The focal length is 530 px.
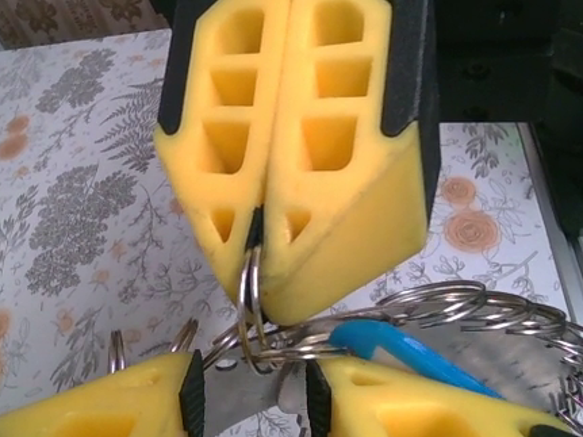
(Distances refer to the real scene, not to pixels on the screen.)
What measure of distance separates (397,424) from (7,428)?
50 millimetres

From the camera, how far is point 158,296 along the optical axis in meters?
0.422

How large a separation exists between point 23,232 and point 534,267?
17.45 inches

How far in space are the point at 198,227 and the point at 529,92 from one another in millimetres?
96

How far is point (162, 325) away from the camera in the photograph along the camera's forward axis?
40.5 centimetres

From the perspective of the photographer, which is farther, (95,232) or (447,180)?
(95,232)

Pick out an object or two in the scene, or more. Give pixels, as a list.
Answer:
- blue key (397, 353)

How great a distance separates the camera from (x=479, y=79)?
0.138 metres

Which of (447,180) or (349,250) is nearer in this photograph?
(349,250)

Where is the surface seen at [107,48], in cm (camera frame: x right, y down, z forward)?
(-24.8, -23.0, 68.1)

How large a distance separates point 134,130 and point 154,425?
52.9 centimetres

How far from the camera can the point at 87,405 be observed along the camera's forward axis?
72mm

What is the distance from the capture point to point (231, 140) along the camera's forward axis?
101mm

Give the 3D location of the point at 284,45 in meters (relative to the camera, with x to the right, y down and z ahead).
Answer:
(-0.001, -0.033, 0.098)

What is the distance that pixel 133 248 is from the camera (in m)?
0.458

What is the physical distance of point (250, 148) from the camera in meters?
0.095

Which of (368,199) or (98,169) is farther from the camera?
(98,169)

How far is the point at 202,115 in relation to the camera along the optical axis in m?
0.100
